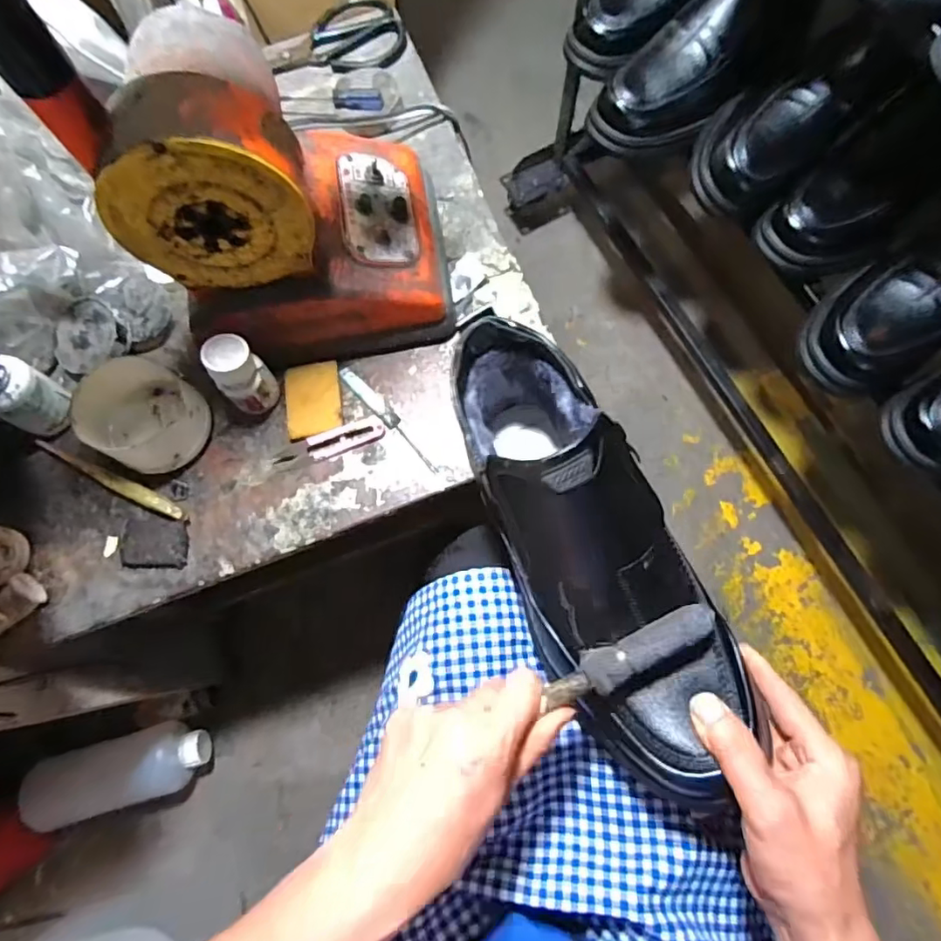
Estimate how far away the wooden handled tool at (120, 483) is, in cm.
49.3
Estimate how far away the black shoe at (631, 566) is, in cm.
32.8
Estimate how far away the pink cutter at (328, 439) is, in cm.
50.5
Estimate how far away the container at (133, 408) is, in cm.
48.7
